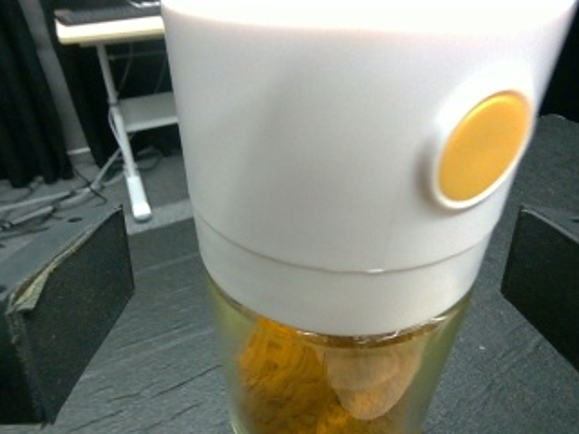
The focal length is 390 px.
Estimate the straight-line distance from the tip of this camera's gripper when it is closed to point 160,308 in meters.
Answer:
0.336

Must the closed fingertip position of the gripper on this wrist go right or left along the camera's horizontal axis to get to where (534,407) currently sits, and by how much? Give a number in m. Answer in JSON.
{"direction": "right", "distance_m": 0.185}

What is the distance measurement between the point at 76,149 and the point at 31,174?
257mm

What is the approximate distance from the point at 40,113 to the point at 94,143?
279 millimetres

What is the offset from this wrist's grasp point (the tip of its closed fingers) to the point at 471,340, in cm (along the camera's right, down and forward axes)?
(15.9, 11.2, 25.0)

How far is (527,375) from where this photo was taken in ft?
1.093

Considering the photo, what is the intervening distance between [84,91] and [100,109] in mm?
111

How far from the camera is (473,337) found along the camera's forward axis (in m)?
0.365

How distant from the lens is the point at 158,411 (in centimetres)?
31.2

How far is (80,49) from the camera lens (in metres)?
1.861

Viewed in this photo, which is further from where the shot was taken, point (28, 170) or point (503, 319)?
point (28, 170)

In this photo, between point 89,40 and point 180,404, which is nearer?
point 180,404

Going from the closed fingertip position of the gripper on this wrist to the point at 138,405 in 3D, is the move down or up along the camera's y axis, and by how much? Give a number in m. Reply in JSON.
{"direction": "down", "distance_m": 0.152}

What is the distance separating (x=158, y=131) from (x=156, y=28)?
68.8 centimetres

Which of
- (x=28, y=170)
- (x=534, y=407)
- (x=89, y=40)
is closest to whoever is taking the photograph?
(x=534, y=407)

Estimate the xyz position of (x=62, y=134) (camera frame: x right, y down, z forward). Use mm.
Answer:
(-1167, -423, 1992)

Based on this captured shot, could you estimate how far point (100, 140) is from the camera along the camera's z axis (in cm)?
203.1

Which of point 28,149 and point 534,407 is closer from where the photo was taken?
point 534,407

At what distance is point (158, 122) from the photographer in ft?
6.029

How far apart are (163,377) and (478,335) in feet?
0.945

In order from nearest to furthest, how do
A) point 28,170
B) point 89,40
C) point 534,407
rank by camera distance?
point 534,407 → point 89,40 → point 28,170

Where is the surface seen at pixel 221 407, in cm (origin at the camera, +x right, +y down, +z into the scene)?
(-5.5, 15.4, 31.6)

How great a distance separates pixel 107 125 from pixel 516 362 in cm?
214.1

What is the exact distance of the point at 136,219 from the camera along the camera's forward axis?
166.4cm

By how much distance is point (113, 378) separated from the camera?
13.21 inches

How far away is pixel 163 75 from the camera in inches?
78.01

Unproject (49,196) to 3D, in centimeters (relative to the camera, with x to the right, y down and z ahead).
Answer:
(-115.2, -10.0, 186.3)
